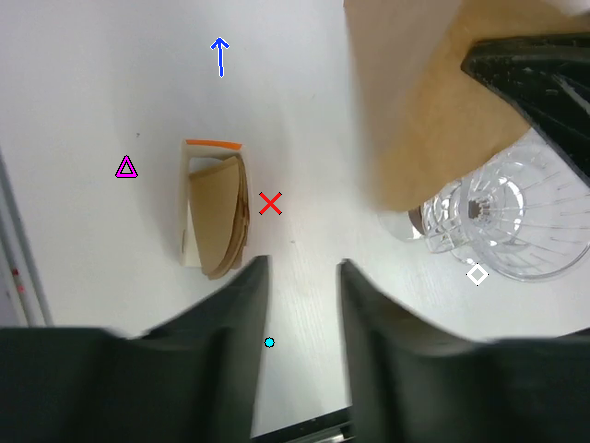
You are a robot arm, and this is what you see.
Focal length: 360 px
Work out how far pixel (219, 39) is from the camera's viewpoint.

426mm

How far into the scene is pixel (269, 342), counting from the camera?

437mm

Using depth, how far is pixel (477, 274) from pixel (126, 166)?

452mm

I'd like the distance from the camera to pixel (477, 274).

460mm

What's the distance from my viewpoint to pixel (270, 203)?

435mm

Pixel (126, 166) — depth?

419mm

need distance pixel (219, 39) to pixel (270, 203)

205mm

